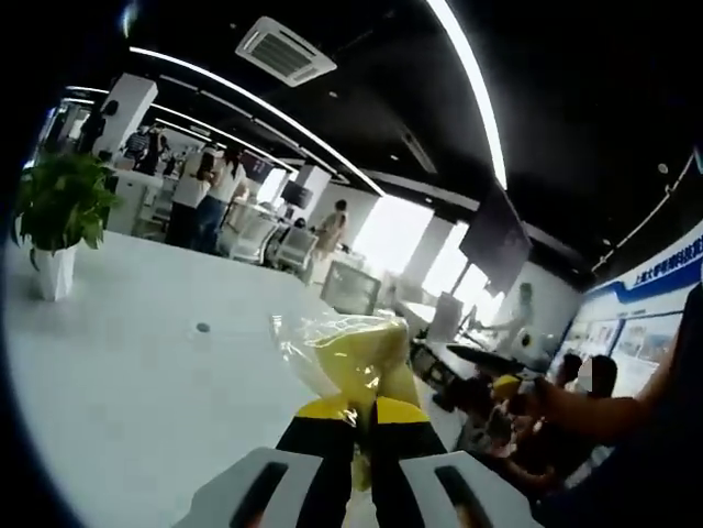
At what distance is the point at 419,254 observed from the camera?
3.95 m

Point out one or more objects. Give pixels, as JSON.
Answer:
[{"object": "clear bag", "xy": [349, 354]}, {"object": "potted plant", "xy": [57, 215]}, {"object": "white table", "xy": [121, 385]}]

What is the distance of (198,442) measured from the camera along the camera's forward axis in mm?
216

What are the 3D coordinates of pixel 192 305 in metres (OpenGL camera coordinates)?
(-0.465, -0.063, -0.508)

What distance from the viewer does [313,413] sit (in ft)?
0.28

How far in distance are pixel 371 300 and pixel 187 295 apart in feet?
3.96

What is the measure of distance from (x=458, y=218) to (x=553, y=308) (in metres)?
2.17

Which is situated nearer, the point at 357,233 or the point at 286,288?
the point at 286,288

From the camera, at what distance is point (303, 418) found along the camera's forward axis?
0.08 meters

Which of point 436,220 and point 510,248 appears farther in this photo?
point 436,220

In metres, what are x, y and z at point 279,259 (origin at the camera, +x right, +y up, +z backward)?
(-1.047, 0.288, -2.776)

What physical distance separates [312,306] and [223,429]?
0.73m

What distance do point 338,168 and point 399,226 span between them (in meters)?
1.89

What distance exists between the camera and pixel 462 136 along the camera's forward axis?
2013 mm

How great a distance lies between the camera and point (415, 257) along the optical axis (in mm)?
3963

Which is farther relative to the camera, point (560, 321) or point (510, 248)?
point (560, 321)

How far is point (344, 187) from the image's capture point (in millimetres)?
5115

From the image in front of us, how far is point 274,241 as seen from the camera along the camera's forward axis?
2786 millimetres
